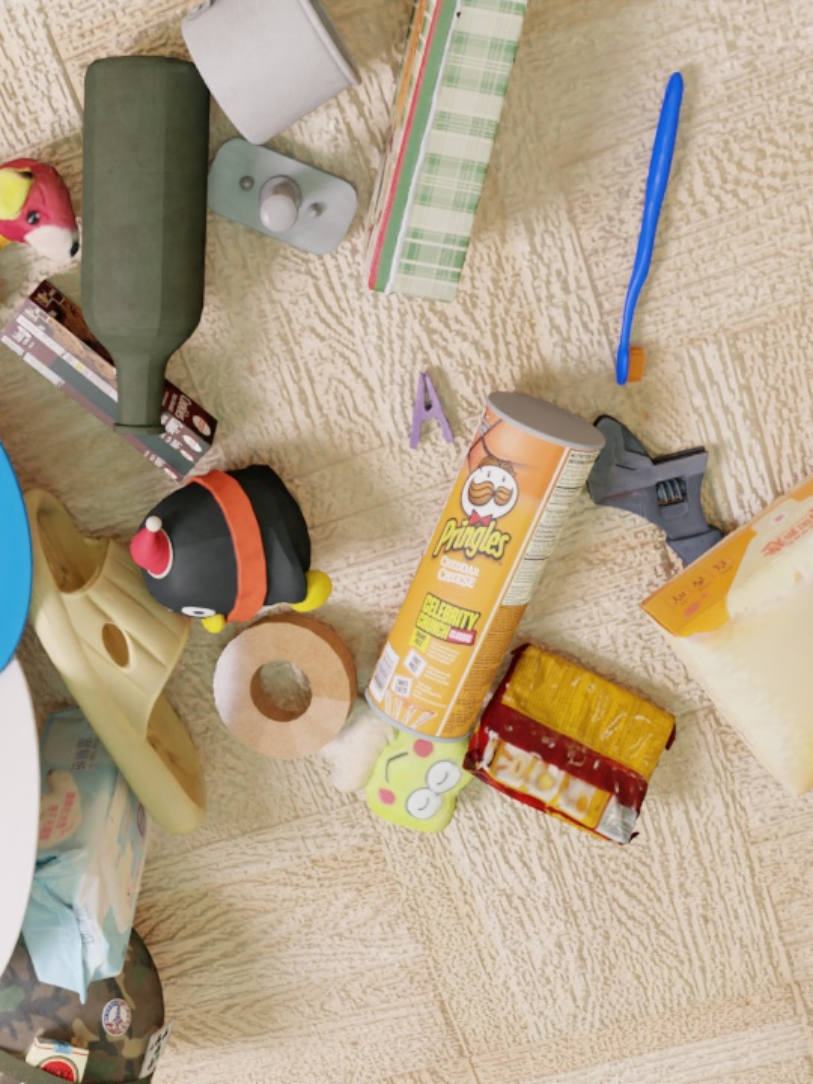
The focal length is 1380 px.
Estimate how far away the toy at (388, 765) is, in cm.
95.0
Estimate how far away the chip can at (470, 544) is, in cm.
87.2
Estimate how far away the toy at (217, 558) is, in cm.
86.1
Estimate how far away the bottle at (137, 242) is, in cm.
78.9
